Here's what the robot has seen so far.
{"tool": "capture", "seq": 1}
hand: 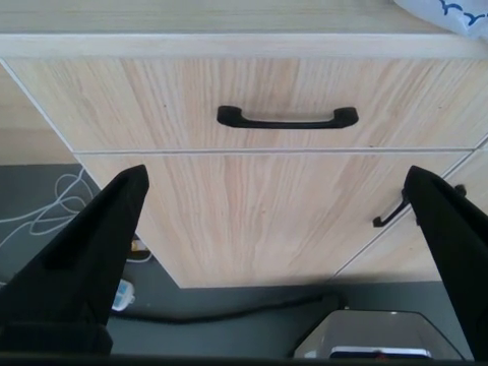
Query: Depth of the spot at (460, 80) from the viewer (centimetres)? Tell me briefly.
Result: 27.1 cm from the camera.
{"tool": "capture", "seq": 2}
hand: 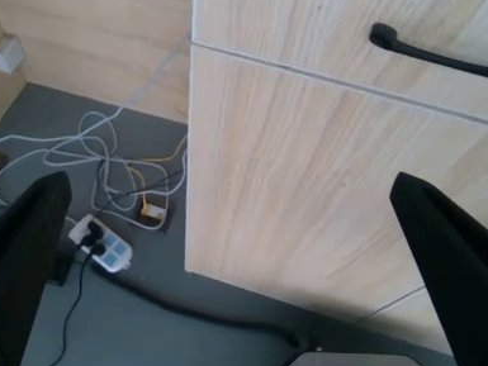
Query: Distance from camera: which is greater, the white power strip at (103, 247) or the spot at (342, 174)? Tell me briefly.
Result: The white power strip at (103, 247) is deeper.
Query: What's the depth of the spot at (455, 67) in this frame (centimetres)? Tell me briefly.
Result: It's roughly 34.9 cm from the lens.
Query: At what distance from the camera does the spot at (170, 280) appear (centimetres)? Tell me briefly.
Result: Estimated at 98.2 cm.
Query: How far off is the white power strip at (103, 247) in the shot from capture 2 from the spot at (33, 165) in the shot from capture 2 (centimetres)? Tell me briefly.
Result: Around 30.2 cm, point to point.
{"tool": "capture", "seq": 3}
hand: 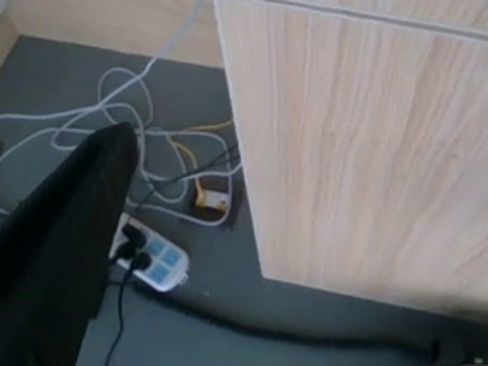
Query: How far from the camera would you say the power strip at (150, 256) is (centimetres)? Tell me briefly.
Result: The depth is 101.1 cm.
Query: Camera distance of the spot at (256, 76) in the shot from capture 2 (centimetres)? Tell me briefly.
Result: Somewhere near 42.2 cm.
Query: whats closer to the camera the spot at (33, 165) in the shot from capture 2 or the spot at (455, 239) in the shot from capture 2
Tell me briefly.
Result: The spot at (455, 239) in the shot from capture 2 is in front.
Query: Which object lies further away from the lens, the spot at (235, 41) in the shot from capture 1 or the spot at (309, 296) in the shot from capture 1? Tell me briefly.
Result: The spot at (309, 296) in the shot from capture 1 sits farther back.
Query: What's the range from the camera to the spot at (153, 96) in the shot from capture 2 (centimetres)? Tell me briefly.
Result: I'd estimate 110.3 cm.
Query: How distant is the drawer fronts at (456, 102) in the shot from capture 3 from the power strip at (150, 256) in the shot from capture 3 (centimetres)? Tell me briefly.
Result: approx 69.5 cm
